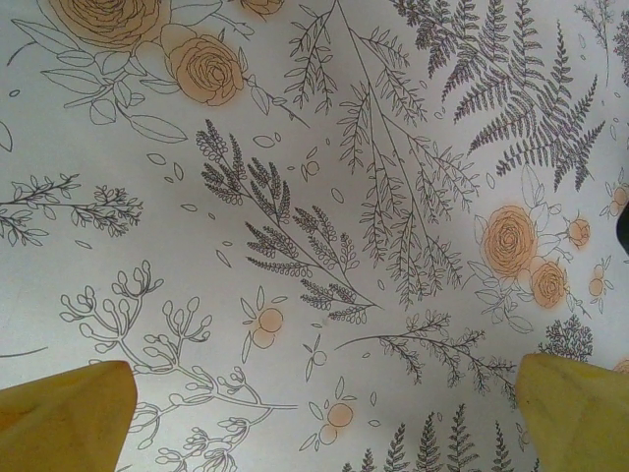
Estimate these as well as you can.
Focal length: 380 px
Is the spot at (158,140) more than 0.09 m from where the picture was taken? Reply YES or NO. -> YES
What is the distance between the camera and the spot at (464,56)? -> 0.195 m
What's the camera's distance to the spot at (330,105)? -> 0.169 m
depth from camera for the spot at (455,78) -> 0.194 m
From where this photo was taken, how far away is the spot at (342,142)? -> 0.172 m
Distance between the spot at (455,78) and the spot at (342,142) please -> 0.073 m
